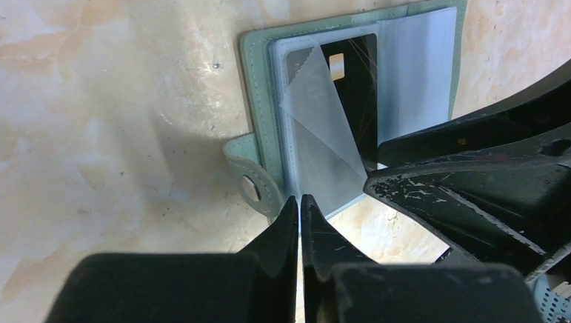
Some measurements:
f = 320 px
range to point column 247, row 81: 5.1 inches.
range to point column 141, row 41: 4.1 inches.
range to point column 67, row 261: 4.4 inches.
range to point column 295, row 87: 5.3 inches.
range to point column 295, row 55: 5.2 inches.
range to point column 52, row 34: 3.6 inches.
